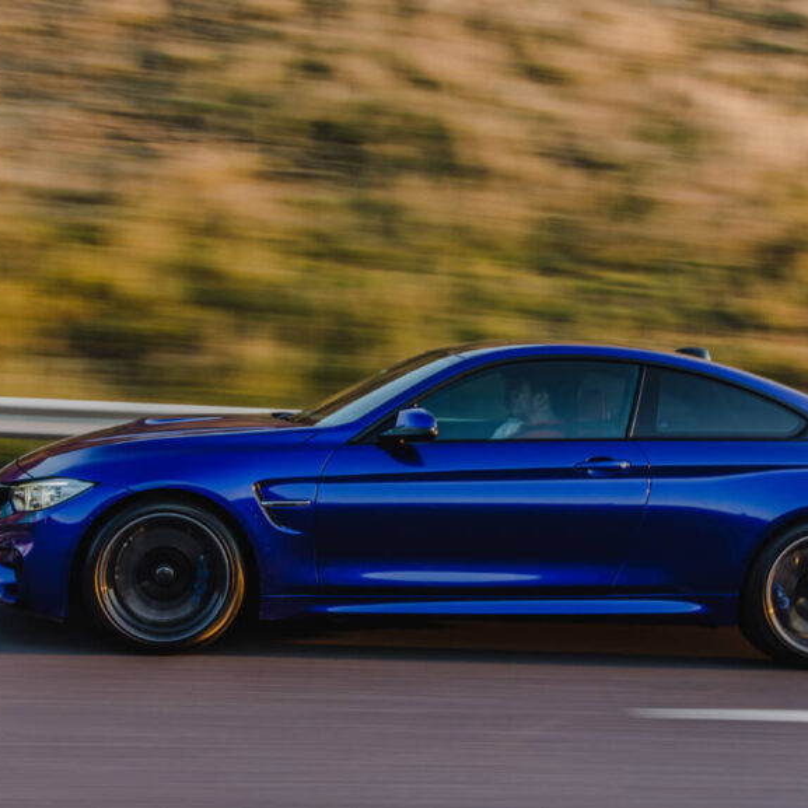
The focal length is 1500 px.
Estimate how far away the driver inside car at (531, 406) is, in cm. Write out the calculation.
Opposite edges: (490, 437), (563, 437)
Real size ≈ 28.8 cm
Size in pixels = 563 − 490 = 73 px
Distance = focal length × real size / size in pixels = 1500 × 28.8 / 73 = 591.8 cm
